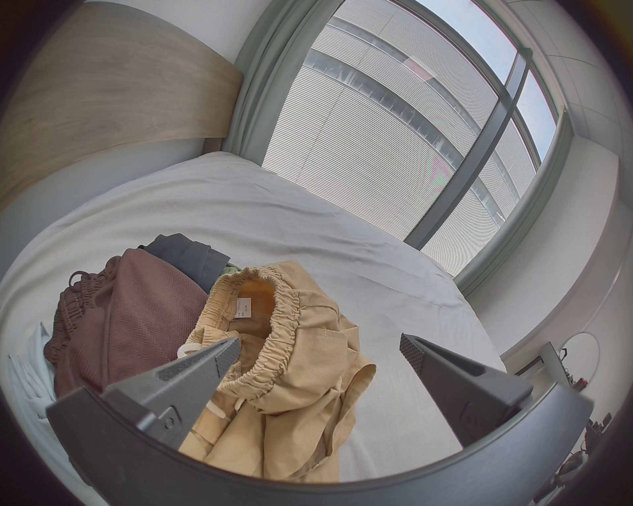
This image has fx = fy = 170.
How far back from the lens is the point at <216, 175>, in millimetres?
About 576 millimetres.

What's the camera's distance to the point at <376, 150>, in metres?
About 1.001 metres.

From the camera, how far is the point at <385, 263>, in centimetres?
About 70.7 centimetres.

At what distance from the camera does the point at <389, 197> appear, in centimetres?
About 120.0 centimetres.

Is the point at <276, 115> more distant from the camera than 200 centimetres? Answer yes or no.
No.

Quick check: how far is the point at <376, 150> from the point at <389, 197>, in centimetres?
About 36.6 centimetres.

